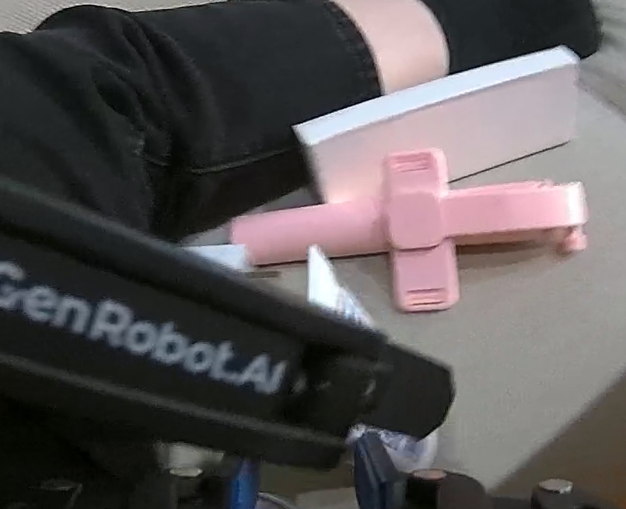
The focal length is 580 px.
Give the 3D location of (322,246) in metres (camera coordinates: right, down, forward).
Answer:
(0.005, -0.004, 0.314)

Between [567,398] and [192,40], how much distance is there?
259 mm

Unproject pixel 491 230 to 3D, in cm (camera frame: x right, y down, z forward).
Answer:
(8.5, -1.2, 26.5)

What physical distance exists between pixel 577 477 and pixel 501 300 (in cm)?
9.9

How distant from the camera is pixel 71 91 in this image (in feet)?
0.843

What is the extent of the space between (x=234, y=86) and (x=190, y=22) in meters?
0.045

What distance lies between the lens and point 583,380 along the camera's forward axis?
0.246m

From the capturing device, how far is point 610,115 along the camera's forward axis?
1.152 ft

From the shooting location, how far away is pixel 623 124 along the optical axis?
0.344 m

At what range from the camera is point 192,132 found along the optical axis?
289mm

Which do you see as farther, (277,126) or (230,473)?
(277,126)

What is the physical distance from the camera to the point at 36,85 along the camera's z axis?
25.4 centimetres

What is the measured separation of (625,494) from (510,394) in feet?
0.237

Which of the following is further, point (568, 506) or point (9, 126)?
point (9, 126)

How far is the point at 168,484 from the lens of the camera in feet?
0.289

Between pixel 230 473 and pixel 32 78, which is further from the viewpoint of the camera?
pixel 32 78

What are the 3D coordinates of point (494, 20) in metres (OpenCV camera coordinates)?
(0.129, -0.173, 0.382)

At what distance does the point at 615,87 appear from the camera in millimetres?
371

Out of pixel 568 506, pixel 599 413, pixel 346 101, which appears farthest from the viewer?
pixel 346 101

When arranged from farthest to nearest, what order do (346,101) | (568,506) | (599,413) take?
1. (346,101)
2. (599,413)
3. (568,506)

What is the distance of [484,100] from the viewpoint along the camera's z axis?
30.0cm

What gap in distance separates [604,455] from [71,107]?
0.297 m

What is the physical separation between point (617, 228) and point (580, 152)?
0.064 metres
